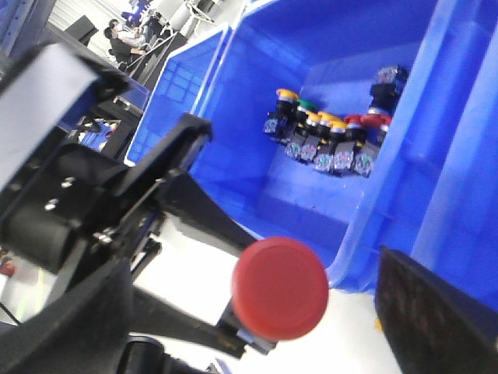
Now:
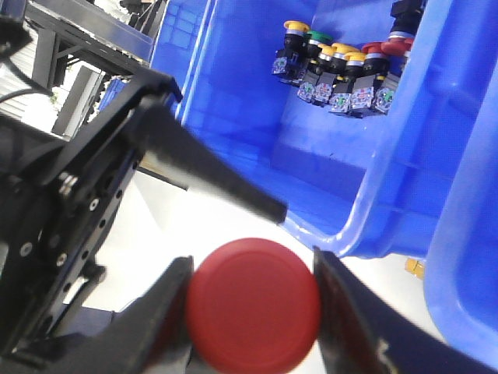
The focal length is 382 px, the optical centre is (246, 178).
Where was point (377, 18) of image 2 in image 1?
[357, 95]
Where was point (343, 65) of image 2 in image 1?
[327, 131]
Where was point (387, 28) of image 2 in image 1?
[365, 104]
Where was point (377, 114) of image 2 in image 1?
[355, 175]
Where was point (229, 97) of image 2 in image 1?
[222, 148]
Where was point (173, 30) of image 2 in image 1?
[170, 84]
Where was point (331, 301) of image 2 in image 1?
on the gripper
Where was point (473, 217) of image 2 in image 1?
[435, 255]
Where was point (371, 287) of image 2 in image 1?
[345, 331]
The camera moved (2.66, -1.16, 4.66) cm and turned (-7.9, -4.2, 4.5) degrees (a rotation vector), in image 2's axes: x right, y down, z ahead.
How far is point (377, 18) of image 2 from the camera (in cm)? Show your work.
In image 1: (357, 95)
Lens distortion: small
Without the rotation = (357, 95) rotated by (7.9, 4.2, -4.5) degrees = (384, 25)
Shift in x = 384 - 377 = 7 px, too small to triangulate
Depth by eye ≈ 48.6 cm
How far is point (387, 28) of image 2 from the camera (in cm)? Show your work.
In image 1: (365, 104)
Lens distortion: small
Without the rotation = (365, 104) rotated by (7.9, 4.2, -4.5) degrees = (393, 34)
Shift in x = 393 - 387 = 6 px, too small to triangulate
Depth by eye ≈ 46.7 cm
